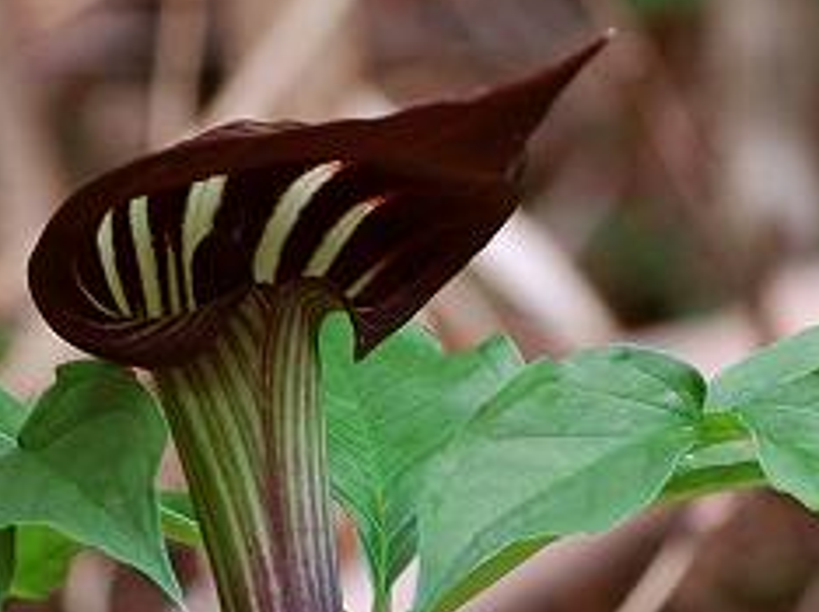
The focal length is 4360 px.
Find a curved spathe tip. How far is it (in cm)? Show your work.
Pixel: (288, 218)
Edge pixels: (36, 295), (603, 43)
Span in the image = √((603 − 36)² + (295 − 43)²) = 620 px
Physical span ≈ 9.6 cm
Depth = focal length × physical span / span in the image = 4360 × 9.6 / 620 = 67.5 cm
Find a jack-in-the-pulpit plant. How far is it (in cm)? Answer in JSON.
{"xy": [271, 543], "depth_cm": 71.0}
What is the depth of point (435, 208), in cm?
67.7
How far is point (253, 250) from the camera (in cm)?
68.1
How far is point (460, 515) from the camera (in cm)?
66.8
